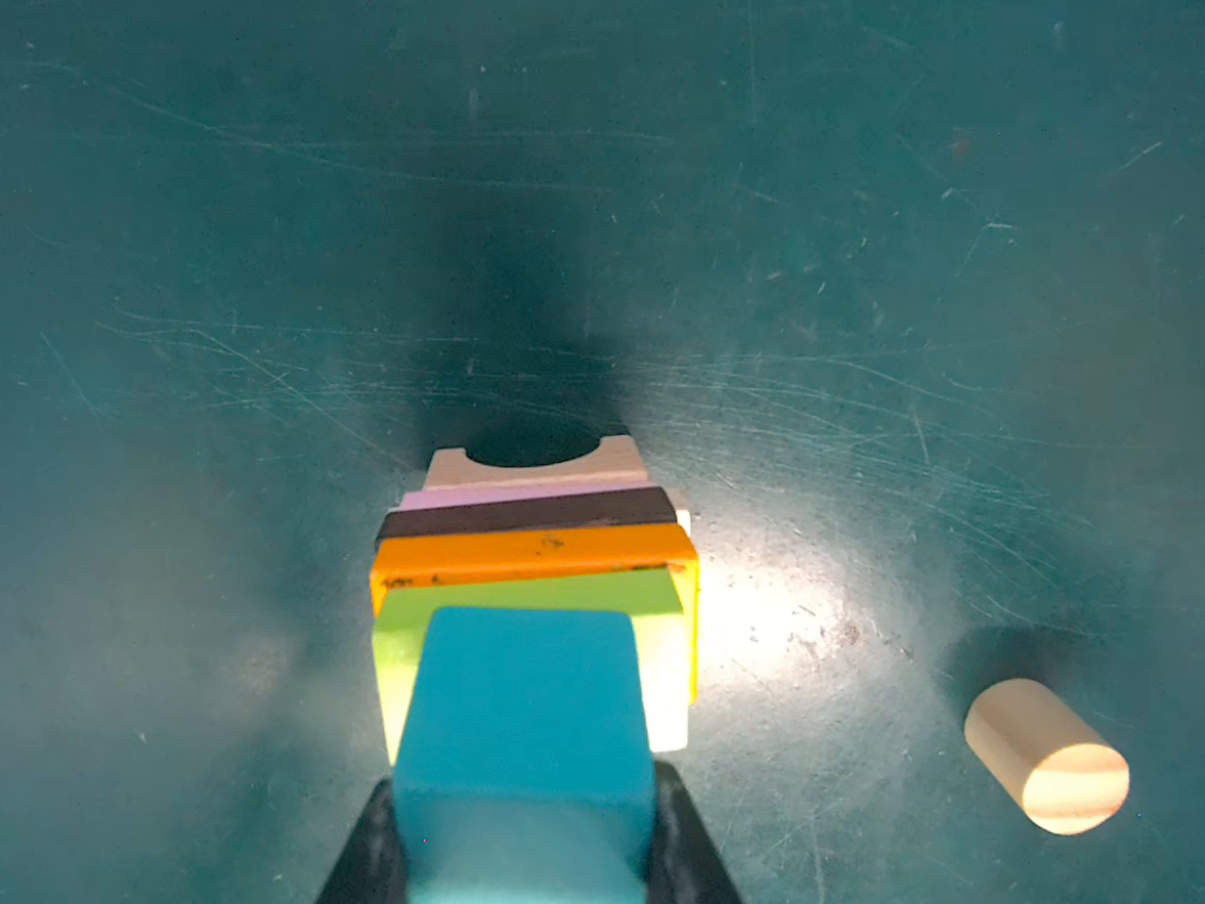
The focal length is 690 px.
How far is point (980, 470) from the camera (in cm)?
20.8
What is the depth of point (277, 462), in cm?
21.0
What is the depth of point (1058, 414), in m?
0.203
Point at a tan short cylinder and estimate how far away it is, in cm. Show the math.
Pixel: (1062, 773)
Opposite edges: (1009, 795), (1080, 718)
Size in pixels = sqrt((1080 - 1009)^2 + (795 - 718)^2) = 105 px
Actual size: about 3.1 cm
Depth = focal length * actual size / size in pixels = 690 * 3.1 / 105 = 20.4 cm
